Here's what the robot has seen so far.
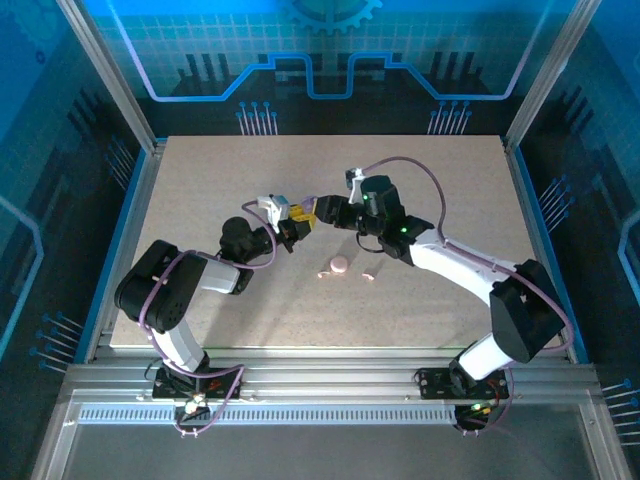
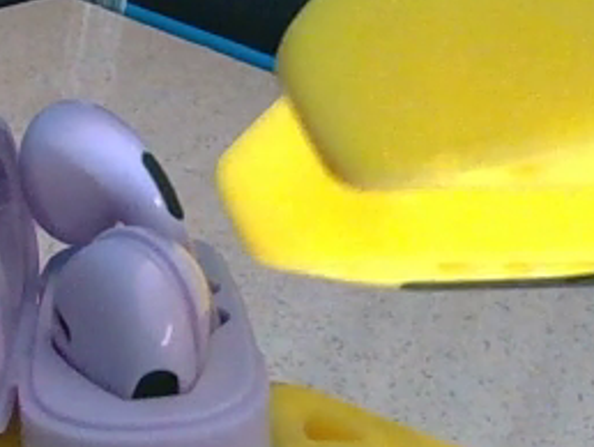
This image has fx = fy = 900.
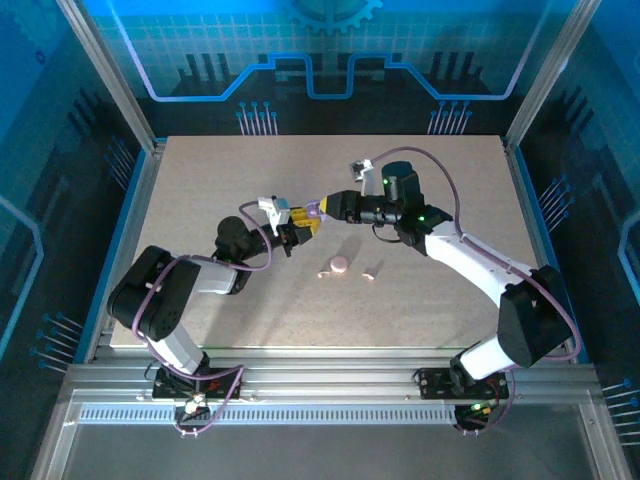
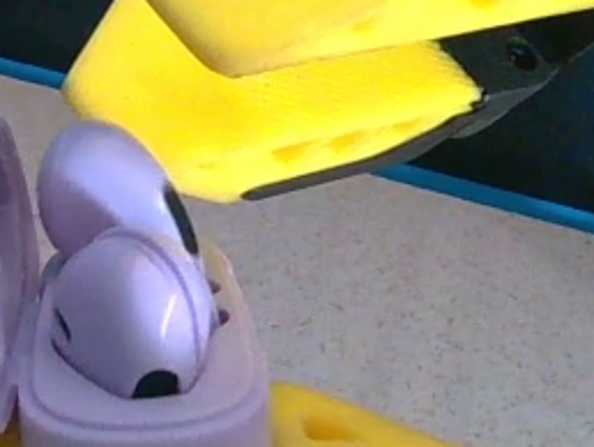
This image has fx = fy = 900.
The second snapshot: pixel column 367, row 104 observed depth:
2.9 inches
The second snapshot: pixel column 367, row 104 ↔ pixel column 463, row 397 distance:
14.7 inches
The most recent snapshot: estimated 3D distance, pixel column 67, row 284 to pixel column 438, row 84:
3.1 inches
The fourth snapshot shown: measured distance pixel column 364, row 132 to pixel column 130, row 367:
2.7 inches
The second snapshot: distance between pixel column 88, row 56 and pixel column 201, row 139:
5.6 inches
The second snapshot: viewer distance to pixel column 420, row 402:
16.5 inches
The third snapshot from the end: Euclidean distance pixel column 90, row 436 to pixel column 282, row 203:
2.1 inches
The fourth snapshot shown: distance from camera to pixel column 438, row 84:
5.3 inches
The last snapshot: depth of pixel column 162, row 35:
4.4 inches
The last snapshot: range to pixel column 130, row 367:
2.7 inches
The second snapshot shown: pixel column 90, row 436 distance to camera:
2.5 inches
